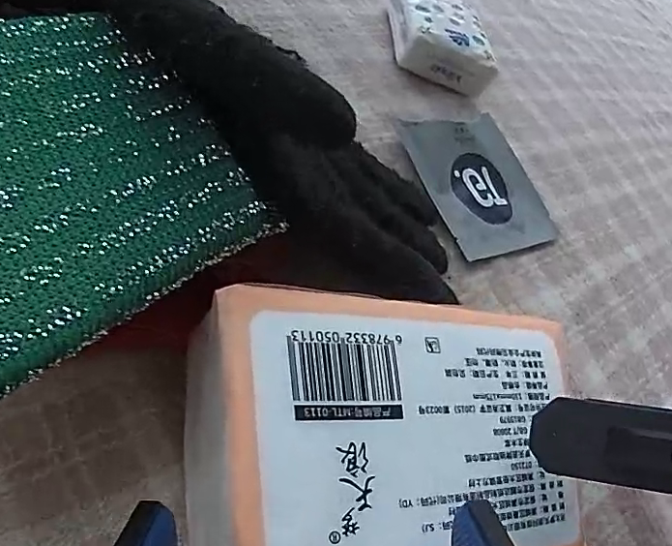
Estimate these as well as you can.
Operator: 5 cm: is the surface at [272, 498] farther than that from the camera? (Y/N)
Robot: Y
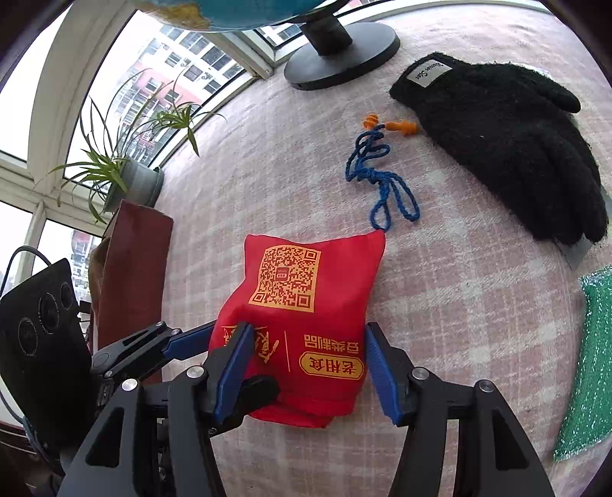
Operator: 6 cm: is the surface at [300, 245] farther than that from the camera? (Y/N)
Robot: Y
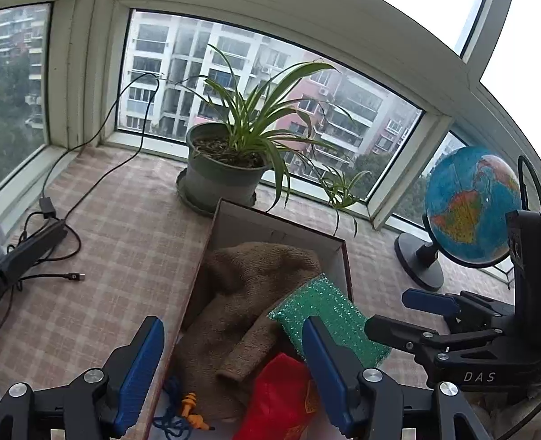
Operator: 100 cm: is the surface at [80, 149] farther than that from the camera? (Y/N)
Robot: N
